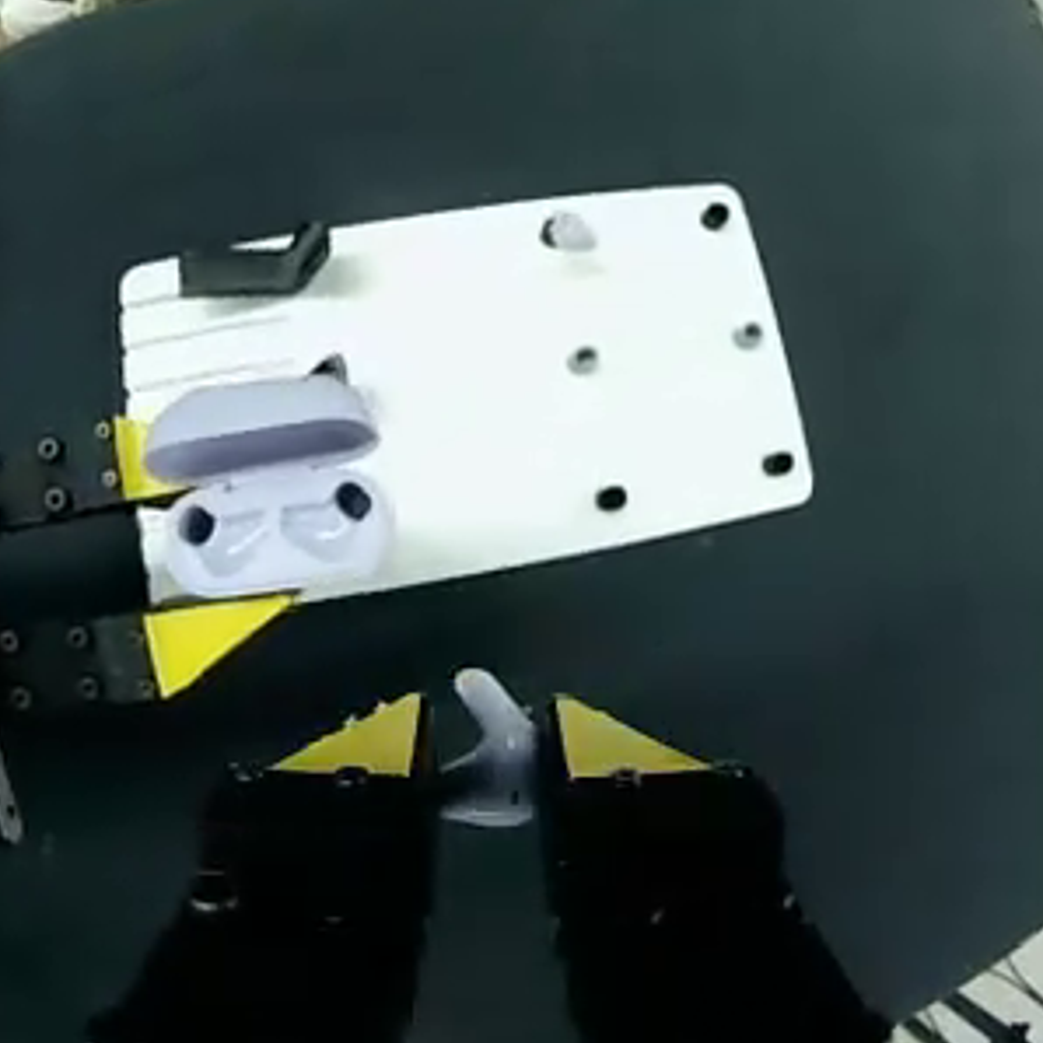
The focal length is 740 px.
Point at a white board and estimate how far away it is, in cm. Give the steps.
Location: (533, 376)
Edge pixels: (429, 219), (493, 567)
Span in pixels = √((493 - 429)² + (567 - 219)²) = 354 px
Physical span ≈ 15.6 cm
Distance = focal length × physical span / span in pixels = 740 × 15.6 / 354 = 32.6 cm
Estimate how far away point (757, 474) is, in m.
0.32
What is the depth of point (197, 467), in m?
0.14
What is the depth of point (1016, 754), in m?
0.32
